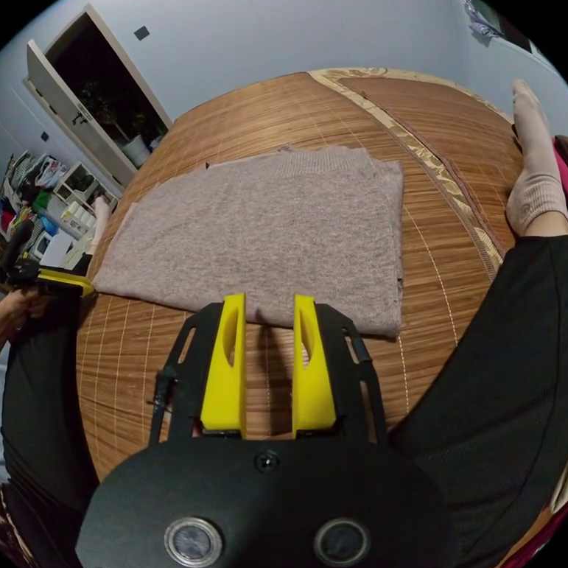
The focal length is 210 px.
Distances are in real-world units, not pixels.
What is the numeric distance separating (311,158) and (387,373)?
453mm

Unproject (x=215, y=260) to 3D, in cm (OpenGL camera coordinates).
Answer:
(-12.1, 4.4, -35.3)

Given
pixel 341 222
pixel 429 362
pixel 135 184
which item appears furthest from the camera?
pixel 135 184

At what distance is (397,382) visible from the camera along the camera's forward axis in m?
0.217

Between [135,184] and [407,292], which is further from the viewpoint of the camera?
[135,184]

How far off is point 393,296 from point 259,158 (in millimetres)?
466

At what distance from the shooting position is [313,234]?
0.324 meters

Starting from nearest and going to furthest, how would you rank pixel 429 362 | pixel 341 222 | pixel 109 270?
pixel 429 362
pixel 341 222
pixel 109 270

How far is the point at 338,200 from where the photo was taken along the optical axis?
0.345 metres

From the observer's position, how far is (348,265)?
28.8cm

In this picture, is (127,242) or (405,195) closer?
(405,195)

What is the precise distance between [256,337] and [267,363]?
41mm

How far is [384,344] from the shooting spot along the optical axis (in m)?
0.241

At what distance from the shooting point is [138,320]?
364 millimetres

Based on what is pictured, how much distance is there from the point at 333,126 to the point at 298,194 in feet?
1.203

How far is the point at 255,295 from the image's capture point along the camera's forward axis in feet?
1.000

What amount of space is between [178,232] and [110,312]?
276 mm

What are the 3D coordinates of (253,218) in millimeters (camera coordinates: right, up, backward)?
(-55, 123, -374)

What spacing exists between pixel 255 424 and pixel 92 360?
467 mm

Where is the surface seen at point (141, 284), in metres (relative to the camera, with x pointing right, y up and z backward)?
(-0.312, 0.005, -0.385)

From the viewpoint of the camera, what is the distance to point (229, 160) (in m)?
0.554

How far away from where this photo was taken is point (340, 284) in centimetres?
27.9

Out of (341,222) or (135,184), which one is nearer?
(341,222)
